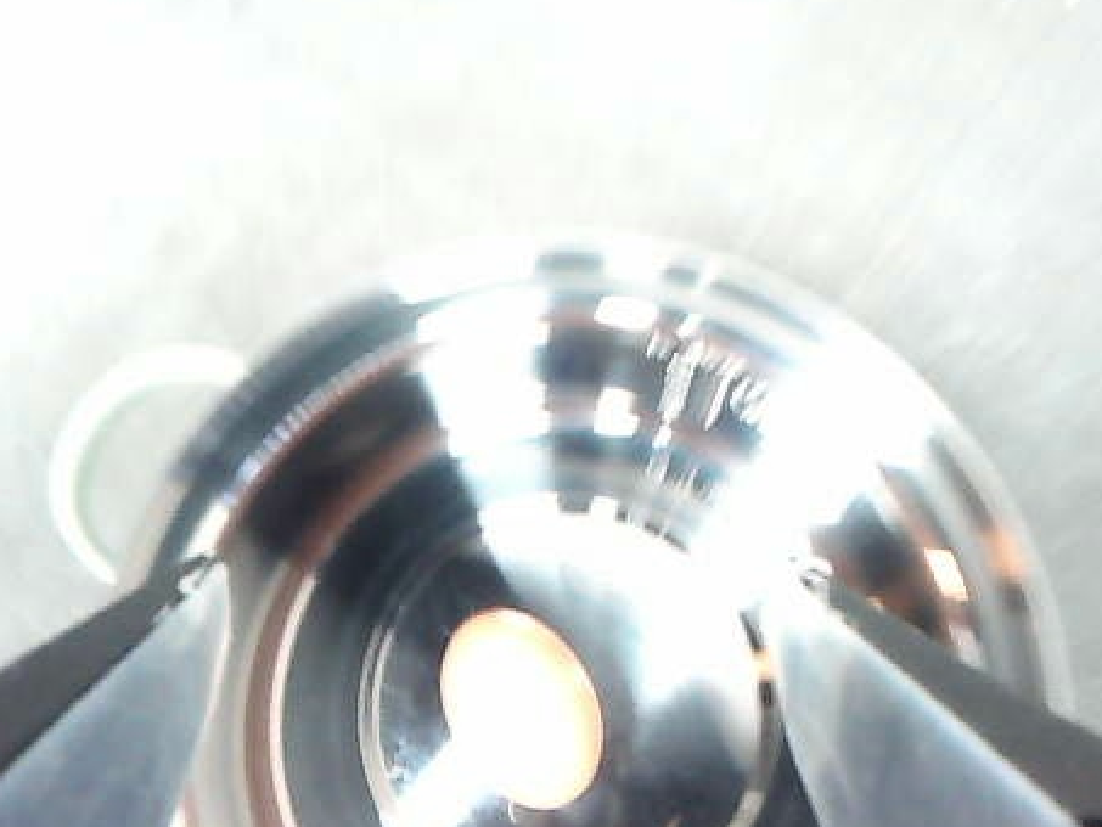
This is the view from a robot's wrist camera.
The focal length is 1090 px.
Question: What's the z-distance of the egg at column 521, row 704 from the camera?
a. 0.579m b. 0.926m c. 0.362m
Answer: c.

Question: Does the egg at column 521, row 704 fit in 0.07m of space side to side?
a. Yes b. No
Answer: a.

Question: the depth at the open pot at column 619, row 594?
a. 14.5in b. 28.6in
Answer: a.

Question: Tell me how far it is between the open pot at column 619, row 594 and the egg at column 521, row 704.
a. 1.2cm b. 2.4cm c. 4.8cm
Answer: c.

